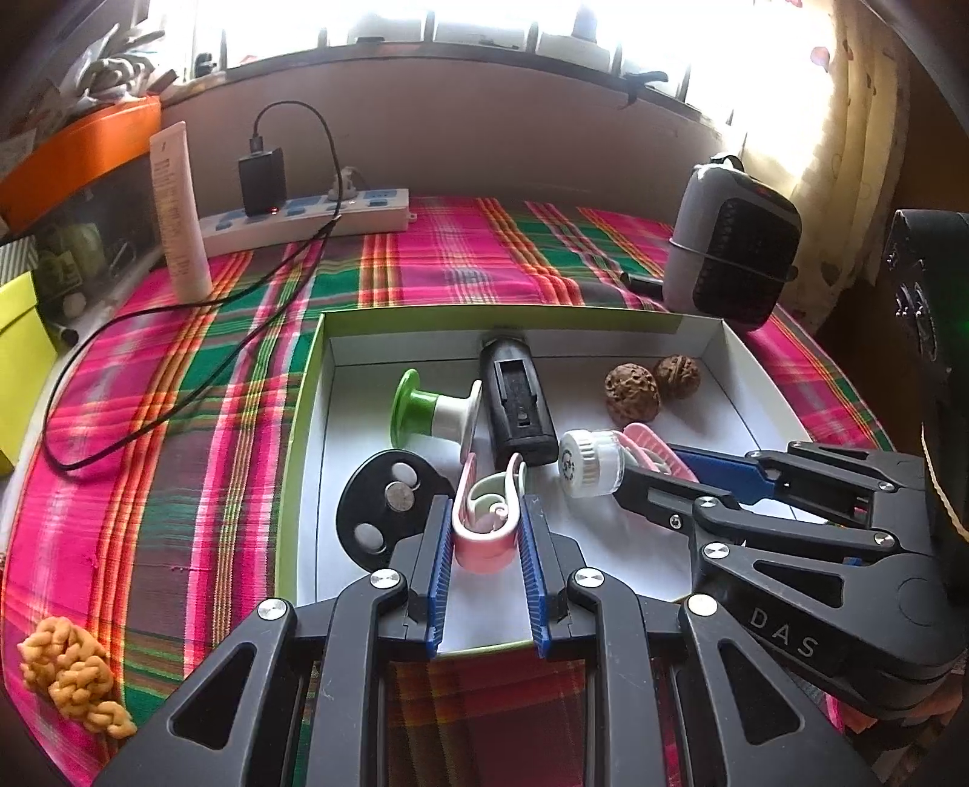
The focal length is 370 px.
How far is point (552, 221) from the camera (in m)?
0.382
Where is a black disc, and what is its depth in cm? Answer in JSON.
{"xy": [364, 503], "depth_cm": 11.1}
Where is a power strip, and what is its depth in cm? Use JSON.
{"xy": [378, 209], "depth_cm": 29.6}
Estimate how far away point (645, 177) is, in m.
0.471
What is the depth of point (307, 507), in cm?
11.8
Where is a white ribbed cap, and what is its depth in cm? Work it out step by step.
Pixel: (590, 457)
Edge pixels: (588, 431), (593, 495)
Span in the image = √((593 - 588)² + (495 - 431)²) = 64 px
True span ≈ 2.4 cm
Distance = focal length · true span / span in the image = 370 · 2.4 / 64 = 13.9 cm
